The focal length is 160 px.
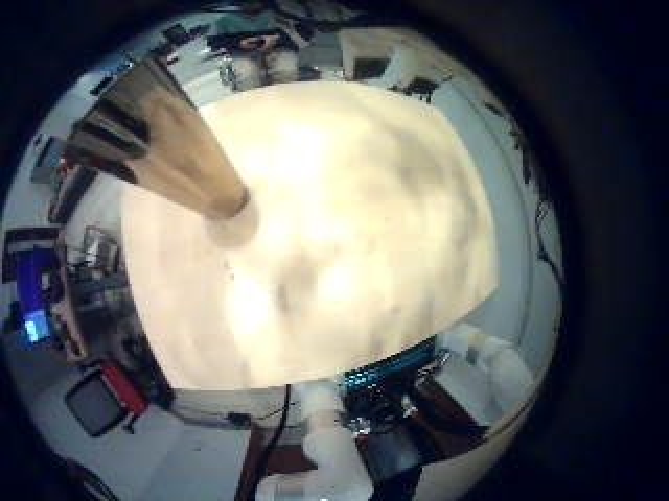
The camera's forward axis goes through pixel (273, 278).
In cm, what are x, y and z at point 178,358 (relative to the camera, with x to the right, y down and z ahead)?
(-24.3, 20.1, 32.4)

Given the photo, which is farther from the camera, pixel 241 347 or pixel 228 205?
pixel 241 347

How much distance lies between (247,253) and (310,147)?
0.25 metres

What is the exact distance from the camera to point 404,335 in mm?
283

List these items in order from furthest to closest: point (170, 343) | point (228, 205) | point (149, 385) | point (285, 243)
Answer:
1. point (149, 385)
2. point (170, 343)
3. point (285, 243)
4. point (228, 205)

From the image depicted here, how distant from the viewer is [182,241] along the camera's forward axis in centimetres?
29.0

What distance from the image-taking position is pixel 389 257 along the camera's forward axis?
0.880 feet

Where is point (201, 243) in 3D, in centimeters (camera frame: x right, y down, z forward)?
(-14.7, -6.9, 28.8)

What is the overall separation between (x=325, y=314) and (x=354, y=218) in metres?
0.19

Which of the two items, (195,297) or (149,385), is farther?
(149,385)

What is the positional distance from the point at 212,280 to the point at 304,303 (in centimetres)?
18.4

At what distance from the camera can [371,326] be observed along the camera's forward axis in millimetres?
286

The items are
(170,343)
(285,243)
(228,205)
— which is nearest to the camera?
(228,205)

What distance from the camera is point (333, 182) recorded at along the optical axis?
0.26 metres

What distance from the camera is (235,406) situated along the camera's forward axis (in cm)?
116.7

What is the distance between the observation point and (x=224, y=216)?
26.2cm

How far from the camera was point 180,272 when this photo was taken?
0.977 feet

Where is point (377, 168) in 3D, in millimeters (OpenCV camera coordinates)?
(213, -232, 247)

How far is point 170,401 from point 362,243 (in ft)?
6.62

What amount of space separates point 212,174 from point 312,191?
0.597 feet

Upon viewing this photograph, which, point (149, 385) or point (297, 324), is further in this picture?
point (149, 385)

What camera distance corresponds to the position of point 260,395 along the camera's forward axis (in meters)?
1.13

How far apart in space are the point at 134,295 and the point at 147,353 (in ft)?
4.47
